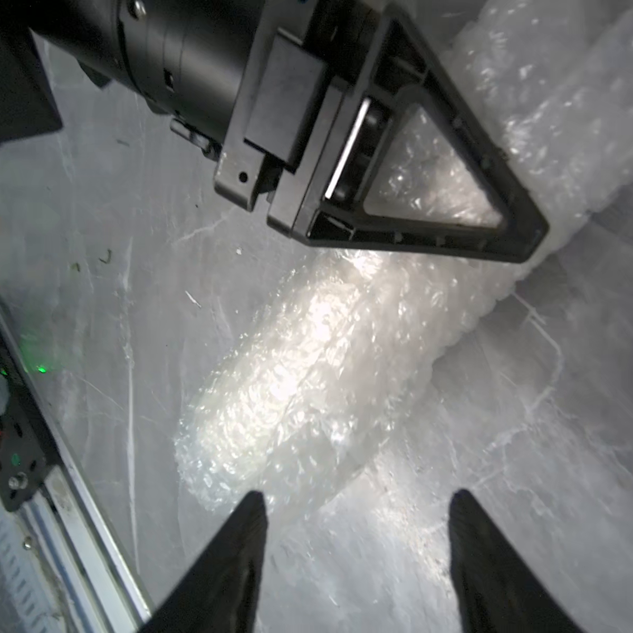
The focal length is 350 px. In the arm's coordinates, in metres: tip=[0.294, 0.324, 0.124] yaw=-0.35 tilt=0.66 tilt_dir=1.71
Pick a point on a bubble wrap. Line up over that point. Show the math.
Bubble wrap: at (585, 93)
Spot straight below the gripper: (416, 426)
Error right in the picture ≈ 0.067 m
Error up in the picture ≈ 0.112 m
Picture right, in the arm's axes = (cos(yaw), sin(yaw)) = (cos(-0.35), sin(-0.35)) = (0.939, -0.343)
Picture up, in the arm's axes = (-sin(yaw), cos(yaw)) = (0.343, 0.939)
Move = error right × picture right + error up × picture up = 0.067 × (0.939, -0.343) + 0.112 × (0.343, 0.939) = (0.101, 0.082) m
Target = tip + move = (0.294, 0.324) + (0.101, 0.082) = (0.395, 0.406) m
Distance to move = √(0.101² + 0.082²) = 0.130 m
Lined up already (within 0.02 m)? 0.130 ≥ 0.02, so no
